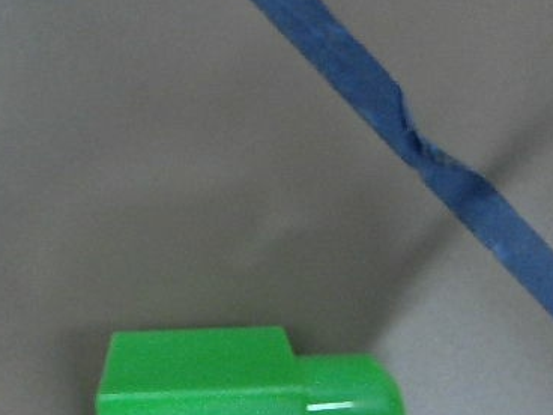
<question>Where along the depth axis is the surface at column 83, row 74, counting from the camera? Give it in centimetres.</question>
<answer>14.5cm, roughly.</answer>
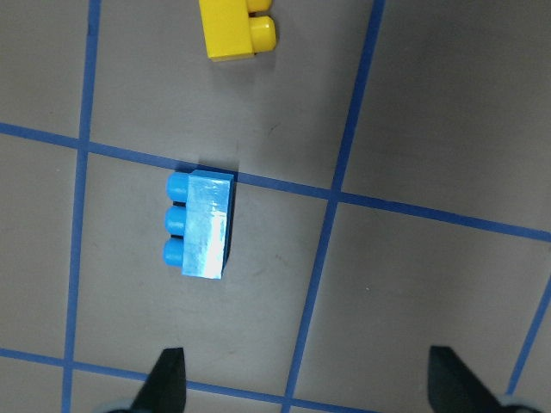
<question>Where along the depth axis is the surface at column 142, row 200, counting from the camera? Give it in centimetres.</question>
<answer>38.0cm, roughly.</answer>
